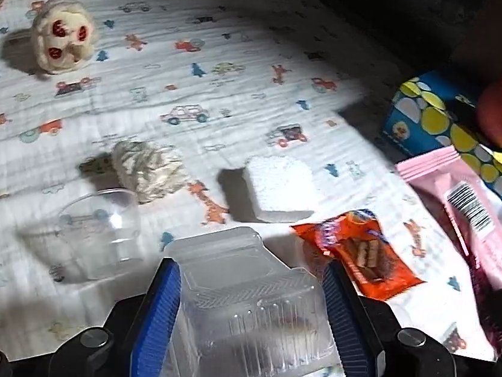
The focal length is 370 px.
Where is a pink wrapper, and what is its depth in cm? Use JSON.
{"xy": [479, 223], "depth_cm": 15.3}
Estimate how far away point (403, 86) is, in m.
0.42
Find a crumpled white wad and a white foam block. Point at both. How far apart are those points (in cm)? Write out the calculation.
Crumpled white wad: pixel (148, 169), depth ~ 28.4 cm
White foam block: pixel (274, 190), depth ~ 33.2 cm
Difference in the image plane ~ 10.3 cm
Depth difference = 33.2 - 28.4 = 4.8 cm
Total distance = sqrt(difference in the image plane**2 + depth difference**2) = sqrt(10.3**2 + 4.8**2) = 11.4 cm
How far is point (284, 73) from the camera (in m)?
0.52
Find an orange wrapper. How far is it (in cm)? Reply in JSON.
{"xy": [362, 263], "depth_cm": 26.1}
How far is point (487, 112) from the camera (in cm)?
36.2
